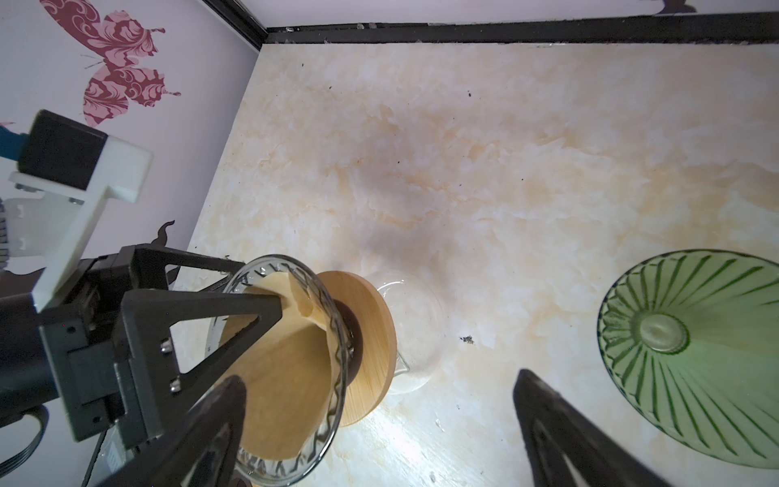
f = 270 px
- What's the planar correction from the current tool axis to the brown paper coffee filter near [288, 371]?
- 60 millimetres to the left, then 77 millimetres down
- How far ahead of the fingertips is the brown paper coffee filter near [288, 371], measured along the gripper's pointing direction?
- 66 millimetres
